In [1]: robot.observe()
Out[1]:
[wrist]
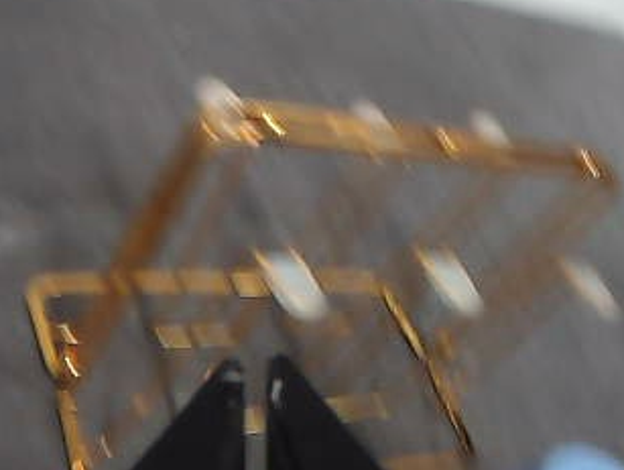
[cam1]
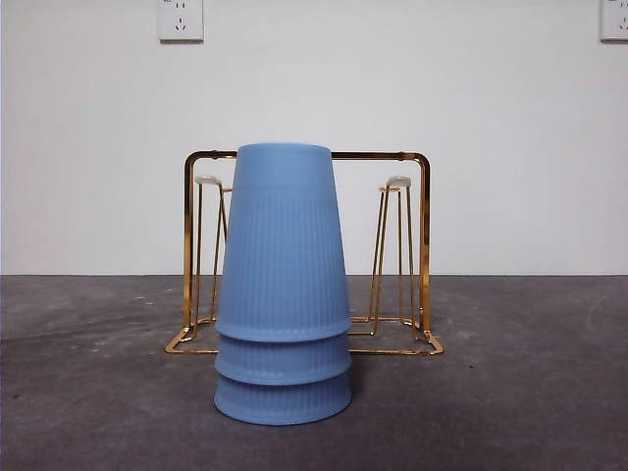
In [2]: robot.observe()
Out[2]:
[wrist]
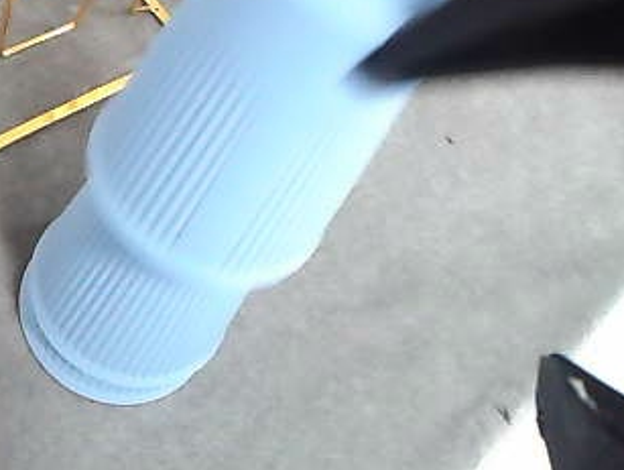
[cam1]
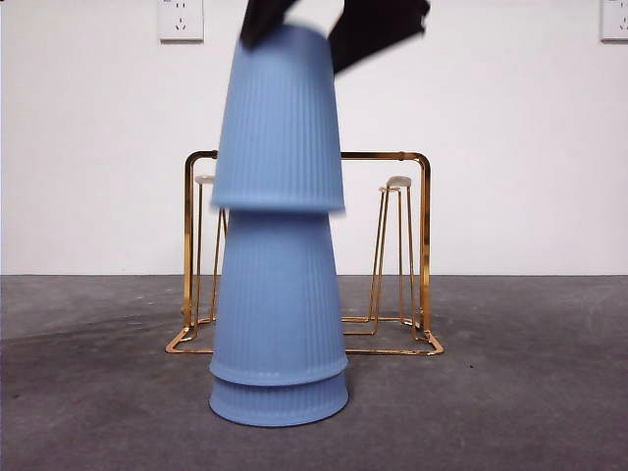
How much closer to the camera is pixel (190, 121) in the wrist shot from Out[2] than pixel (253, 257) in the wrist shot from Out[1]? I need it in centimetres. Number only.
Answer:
29.8
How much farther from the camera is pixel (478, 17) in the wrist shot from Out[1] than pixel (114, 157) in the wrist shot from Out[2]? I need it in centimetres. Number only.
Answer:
69.7
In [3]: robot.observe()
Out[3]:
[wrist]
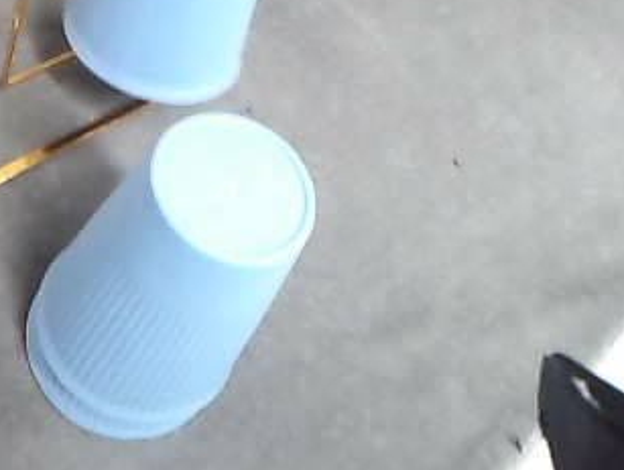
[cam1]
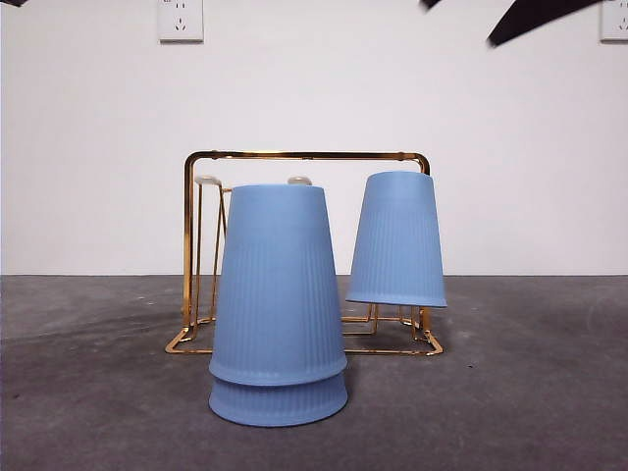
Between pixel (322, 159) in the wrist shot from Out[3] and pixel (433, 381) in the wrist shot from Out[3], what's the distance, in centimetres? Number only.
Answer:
12.6
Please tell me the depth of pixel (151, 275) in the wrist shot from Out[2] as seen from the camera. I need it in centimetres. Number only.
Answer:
30.1
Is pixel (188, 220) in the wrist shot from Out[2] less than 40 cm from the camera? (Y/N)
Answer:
Y
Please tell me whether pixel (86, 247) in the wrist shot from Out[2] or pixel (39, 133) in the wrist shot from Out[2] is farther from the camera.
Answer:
pixel (39, 133) in the wrist shot from Out[2]
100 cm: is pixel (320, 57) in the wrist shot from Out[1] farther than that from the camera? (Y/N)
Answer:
N
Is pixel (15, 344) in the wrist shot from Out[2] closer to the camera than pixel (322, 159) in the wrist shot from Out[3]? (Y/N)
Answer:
Y
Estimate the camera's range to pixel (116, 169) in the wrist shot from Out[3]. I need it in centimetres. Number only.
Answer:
42.6
